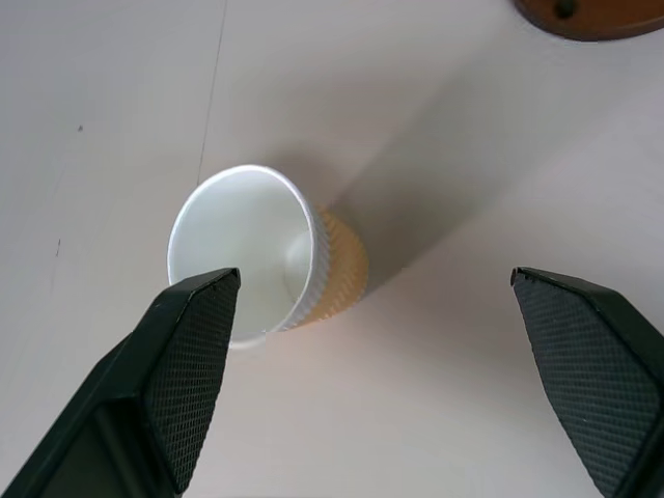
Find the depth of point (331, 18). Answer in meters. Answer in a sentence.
The z-distance from the camera to point (331, 18) is 0.257 m.

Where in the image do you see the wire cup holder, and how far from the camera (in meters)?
I don't see any wire cup holder in this image.

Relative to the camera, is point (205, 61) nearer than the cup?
nope

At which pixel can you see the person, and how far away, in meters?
I can't find the person in this picture.

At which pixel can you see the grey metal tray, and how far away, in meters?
I can't spot any grey metal tray.

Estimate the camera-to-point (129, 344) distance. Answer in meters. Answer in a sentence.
Point (129, 344) sits 0.064 m from the camera.

